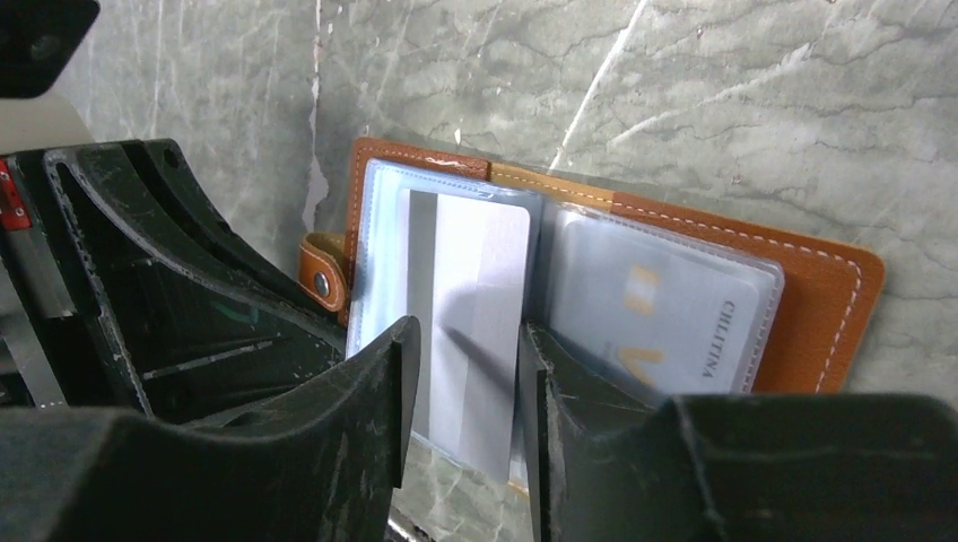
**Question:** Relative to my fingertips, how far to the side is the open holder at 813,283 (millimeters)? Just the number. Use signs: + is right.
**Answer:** +74

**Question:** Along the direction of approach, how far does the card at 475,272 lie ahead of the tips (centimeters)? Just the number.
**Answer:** 1.1

